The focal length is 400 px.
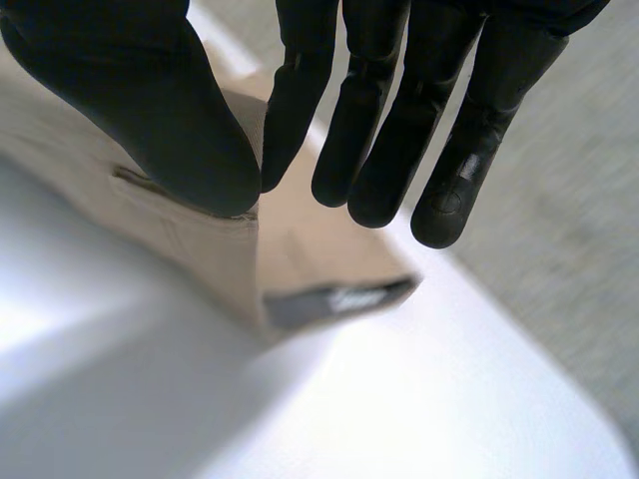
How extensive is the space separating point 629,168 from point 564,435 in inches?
14.14

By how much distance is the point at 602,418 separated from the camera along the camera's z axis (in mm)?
582

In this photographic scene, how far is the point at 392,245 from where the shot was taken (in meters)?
0.521

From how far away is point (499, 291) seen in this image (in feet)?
2.068

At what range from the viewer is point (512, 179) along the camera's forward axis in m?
0.592

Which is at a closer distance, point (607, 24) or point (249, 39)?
point (607, 24)

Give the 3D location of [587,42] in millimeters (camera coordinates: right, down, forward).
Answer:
(363, -259, 520)

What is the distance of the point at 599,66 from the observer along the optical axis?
1.703ft

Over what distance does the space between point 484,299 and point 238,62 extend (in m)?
0.574

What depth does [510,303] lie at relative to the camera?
62.6 centimetres

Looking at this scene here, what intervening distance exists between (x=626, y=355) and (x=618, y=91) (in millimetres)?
374

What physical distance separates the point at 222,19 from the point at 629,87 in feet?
2.248

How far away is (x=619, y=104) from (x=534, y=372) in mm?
380

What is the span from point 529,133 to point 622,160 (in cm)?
12.1

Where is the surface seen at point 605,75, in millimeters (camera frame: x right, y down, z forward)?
(385, -214, 518)

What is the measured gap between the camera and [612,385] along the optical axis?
0.583 metres

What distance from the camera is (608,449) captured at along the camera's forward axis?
1.732 feet

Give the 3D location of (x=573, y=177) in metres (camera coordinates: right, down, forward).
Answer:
(0.367, -0.084, 0.556)

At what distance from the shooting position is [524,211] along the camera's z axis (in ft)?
1.943

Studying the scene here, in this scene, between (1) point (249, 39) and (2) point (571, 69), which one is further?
(1) point (249, 39)
